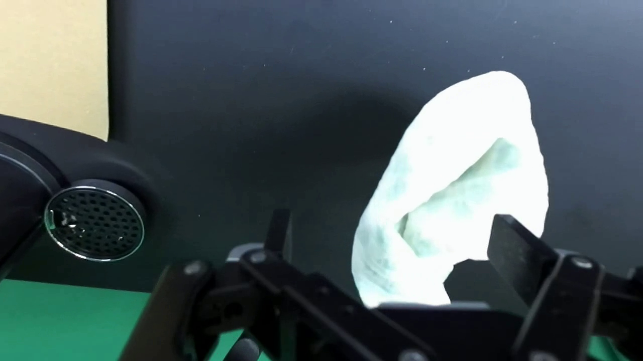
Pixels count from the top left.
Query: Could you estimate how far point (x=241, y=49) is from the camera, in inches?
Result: 12.8 in.
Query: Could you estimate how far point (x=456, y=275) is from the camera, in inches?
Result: 19.9 in.
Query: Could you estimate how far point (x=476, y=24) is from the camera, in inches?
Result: 13.3 in.
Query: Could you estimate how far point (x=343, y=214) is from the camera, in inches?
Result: 16.9 in.
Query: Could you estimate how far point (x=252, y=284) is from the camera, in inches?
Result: 4.3 in.
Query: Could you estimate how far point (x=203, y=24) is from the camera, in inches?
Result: 12.2 in.
